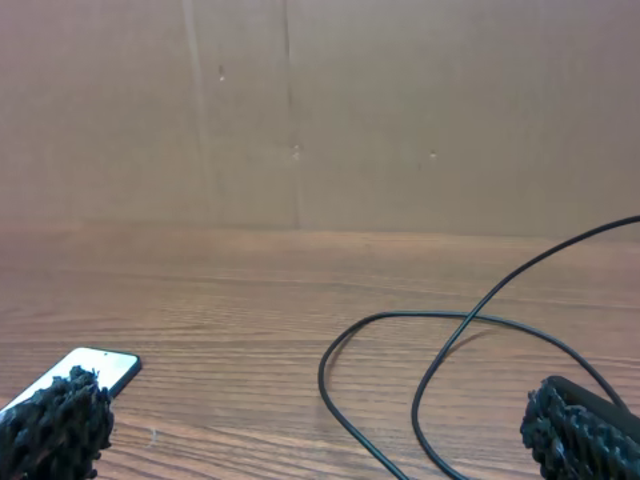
**how far is the phone at (116, 366) in front of gripper along the direction its pointing
Measure in inches. Just the number.**
8.8

**You're trying to reach the phone at (116, 366). Move left or right?**
left

